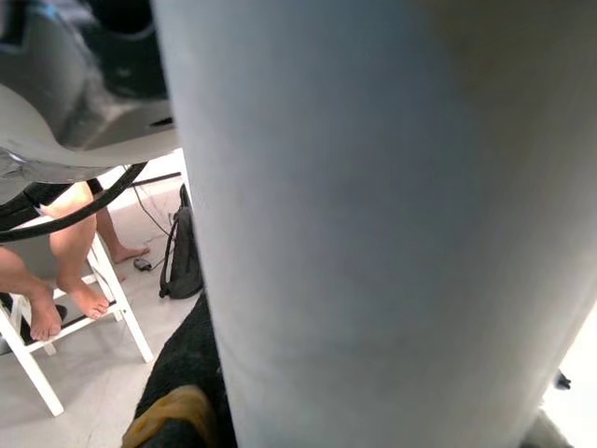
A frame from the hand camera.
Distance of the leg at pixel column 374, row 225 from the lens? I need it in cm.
Approximately 5.1 cm.
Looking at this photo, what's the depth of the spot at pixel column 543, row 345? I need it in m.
It's about 0.063 m away.
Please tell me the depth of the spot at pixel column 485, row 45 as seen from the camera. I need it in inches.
Around 1.7 in.
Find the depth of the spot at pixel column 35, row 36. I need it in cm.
About 7.2 cm from the camera.
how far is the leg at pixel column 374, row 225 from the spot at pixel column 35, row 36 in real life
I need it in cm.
7.3 cm or so.
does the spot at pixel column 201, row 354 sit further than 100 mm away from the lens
no
